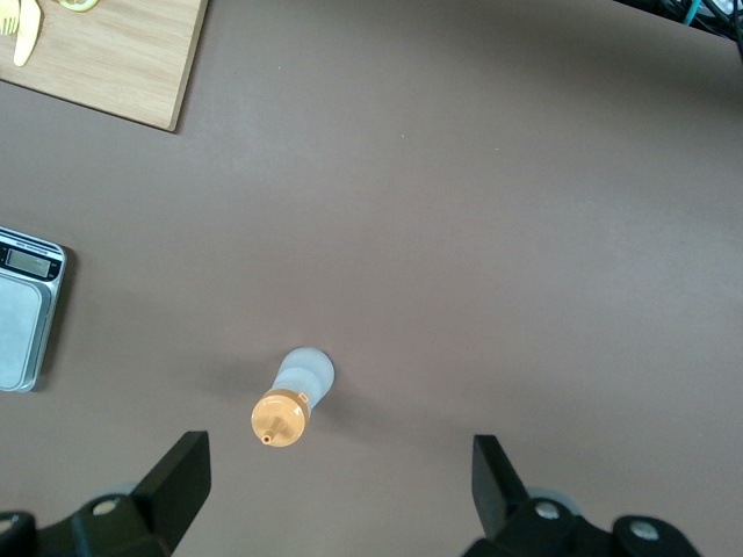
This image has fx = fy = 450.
Is the bottle less than 50 centimetres away from the gripper tips or not?
Answer: Yes
